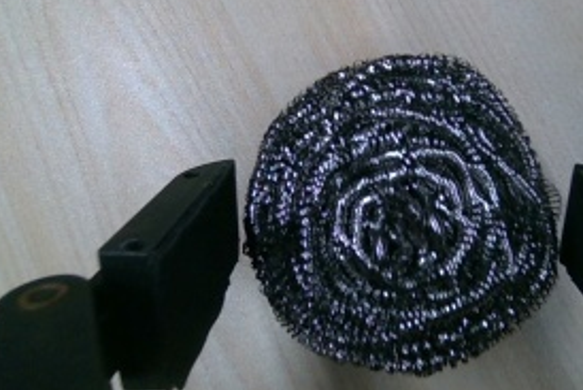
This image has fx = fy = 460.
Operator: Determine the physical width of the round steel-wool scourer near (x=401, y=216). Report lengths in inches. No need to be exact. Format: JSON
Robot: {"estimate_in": 2}
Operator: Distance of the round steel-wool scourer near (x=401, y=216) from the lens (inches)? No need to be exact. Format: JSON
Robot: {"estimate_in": 3}
